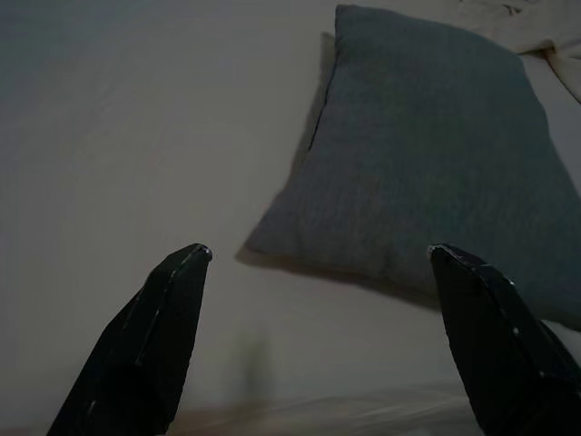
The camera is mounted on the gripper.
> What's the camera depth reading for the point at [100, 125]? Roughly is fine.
434 millimeters
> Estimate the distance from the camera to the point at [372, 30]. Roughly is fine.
445 millimeters
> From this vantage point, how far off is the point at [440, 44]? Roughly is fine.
446 millimeters
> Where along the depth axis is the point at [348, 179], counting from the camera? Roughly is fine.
309 millimeters
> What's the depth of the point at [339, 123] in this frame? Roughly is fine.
351 millimeters
